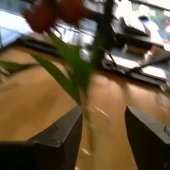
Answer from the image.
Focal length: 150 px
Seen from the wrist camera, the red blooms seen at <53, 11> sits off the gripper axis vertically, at 0.078 metres up.
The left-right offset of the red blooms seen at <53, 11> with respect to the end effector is 0.052 metres left.
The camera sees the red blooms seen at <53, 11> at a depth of 0.184 metres.
